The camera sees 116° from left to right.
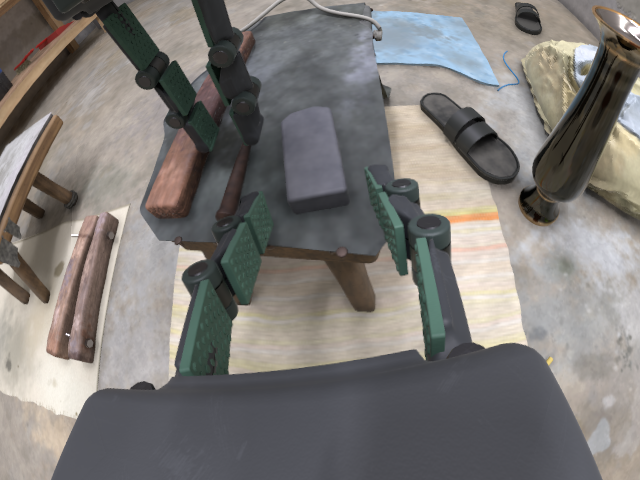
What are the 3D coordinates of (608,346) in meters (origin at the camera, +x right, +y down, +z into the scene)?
(0.434, 0.160, 0.316)

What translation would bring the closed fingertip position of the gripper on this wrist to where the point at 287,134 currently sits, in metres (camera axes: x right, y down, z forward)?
(-0.023, -0.065, 0.061)

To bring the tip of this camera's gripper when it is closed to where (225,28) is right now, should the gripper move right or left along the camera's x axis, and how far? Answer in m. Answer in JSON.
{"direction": "left", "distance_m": 0.050}

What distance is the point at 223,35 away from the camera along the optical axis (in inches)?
5.72

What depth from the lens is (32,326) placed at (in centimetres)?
54.4

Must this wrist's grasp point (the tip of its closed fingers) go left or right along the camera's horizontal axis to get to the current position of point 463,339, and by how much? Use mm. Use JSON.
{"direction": "right", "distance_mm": 38}

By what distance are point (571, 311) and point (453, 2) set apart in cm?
100.8

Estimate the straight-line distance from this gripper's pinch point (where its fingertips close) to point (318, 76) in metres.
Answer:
0.192

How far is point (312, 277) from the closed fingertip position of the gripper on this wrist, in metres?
0.303

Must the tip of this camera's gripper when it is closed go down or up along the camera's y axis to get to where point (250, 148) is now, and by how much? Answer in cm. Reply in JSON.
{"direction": "up", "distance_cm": 6.2}

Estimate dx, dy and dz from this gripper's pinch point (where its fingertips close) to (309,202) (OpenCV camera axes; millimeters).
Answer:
(-5, -9, 36)

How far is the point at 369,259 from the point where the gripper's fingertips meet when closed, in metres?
0.077

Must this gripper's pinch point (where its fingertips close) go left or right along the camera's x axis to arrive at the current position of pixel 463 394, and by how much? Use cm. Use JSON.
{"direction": "right", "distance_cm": 2.2}

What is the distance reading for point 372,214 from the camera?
0.209 metres

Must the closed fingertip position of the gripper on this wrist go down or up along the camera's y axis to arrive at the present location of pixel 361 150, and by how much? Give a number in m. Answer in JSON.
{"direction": "up", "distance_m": 0.054}

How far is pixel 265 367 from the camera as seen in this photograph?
1.369 feet

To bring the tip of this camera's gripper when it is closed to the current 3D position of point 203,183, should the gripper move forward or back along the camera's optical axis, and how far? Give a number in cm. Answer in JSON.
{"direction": "forward", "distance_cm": 8.4}

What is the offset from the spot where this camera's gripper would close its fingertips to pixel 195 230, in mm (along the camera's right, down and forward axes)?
(-95, 8, 64)

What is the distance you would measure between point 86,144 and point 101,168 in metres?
0.224

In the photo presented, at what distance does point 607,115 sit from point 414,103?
411 mm
